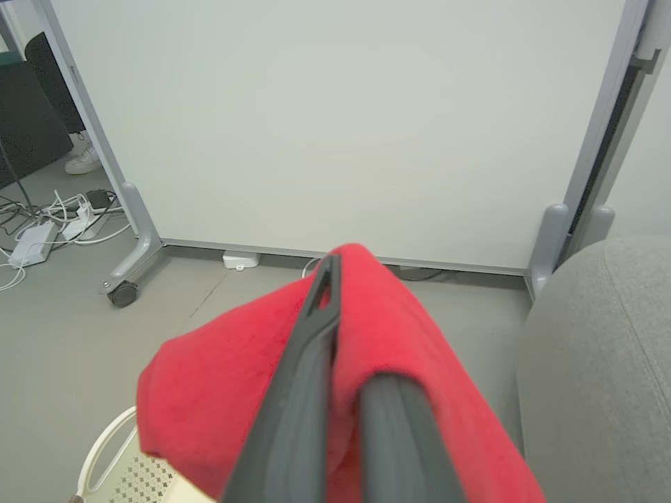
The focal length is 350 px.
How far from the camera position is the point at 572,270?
39.5cm

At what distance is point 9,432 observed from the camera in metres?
0.610

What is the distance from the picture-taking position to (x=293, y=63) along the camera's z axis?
1.917 ft

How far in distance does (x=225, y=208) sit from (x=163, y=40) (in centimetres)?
35.2

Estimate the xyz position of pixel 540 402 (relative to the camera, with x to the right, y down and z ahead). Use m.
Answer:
(0.230, 0.170, 0.371)

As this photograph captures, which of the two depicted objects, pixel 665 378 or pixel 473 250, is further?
pixel 473 250

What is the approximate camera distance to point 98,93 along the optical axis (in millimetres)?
715

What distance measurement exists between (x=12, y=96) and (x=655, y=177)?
2.238 metres

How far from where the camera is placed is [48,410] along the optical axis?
2.097ft

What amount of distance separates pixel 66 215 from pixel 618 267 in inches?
59.00

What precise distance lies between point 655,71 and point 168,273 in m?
1.085

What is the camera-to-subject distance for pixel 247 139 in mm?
694

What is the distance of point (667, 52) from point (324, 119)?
1.739ft

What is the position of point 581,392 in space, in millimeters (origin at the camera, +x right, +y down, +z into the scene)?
(221, 128, 293)

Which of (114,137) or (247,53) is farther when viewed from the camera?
(114,137)

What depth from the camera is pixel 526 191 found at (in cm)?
61.6

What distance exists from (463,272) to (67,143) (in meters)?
2.077

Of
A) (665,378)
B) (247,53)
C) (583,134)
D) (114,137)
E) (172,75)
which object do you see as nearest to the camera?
(665,378)

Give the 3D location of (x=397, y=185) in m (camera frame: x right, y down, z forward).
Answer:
(0.122, -0.131, 0.674)

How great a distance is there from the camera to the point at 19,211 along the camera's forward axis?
51.44 inches

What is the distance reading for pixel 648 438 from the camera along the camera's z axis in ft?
0.717

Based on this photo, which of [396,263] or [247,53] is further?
[396,263]

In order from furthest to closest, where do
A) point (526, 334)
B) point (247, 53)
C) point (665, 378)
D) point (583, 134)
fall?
point (247, 53) > point (583, 134) > point (526, 334) > point (665, 378)
